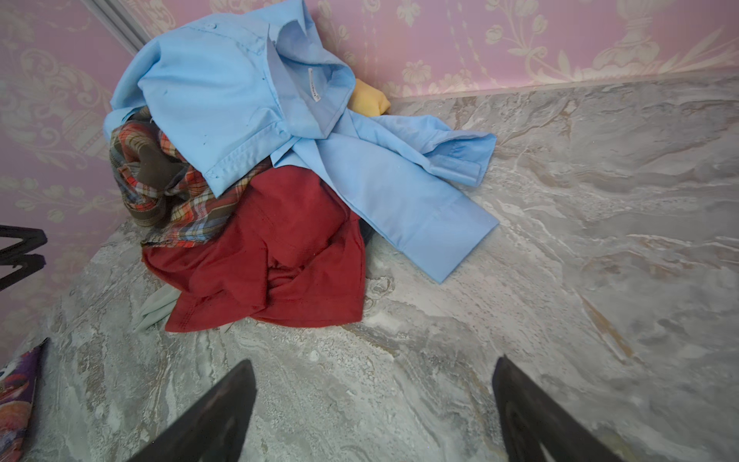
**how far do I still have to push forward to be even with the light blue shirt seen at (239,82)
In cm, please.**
about 28.6 cm

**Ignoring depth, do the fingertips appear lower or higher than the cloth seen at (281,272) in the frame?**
lower

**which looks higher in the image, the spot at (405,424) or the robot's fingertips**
the robot's fingertips

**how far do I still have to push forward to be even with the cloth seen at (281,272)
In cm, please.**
about 20.3 cm

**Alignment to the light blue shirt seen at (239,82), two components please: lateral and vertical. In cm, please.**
15.2 cm left and 9.0 cm up

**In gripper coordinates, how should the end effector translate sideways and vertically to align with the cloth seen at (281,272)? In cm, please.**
10.8 cm left and 10.7 cm down

